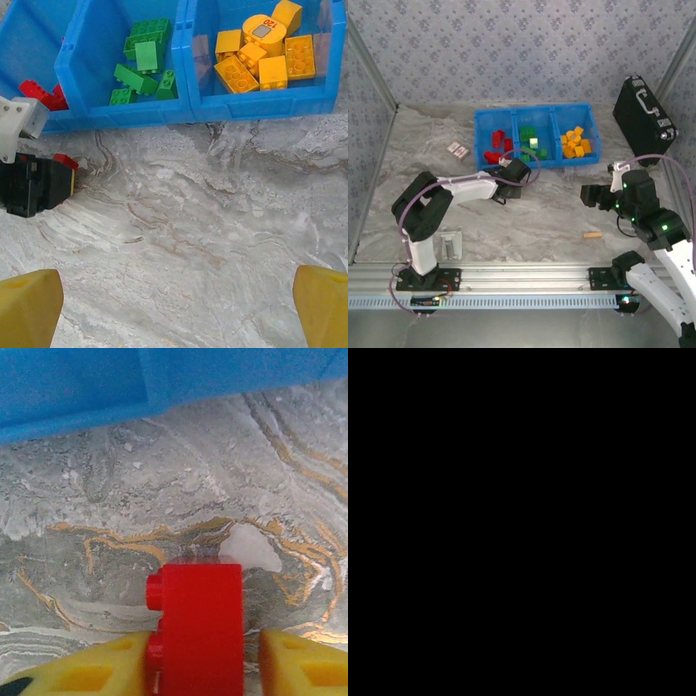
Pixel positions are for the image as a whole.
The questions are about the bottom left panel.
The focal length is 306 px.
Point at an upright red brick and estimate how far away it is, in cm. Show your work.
Location: (196, 611)
Opposite edges: (147, 640), (243, 640)
Span in the image = 243 - 147 = 96 px
Physical span ≈ 2.5 cm
Distance = focal length · physical span / span in the image = 306 · 2.5 / 96 = 8.0 cm
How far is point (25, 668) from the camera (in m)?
0.103
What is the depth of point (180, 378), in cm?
6.6
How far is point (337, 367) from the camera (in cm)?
7.3
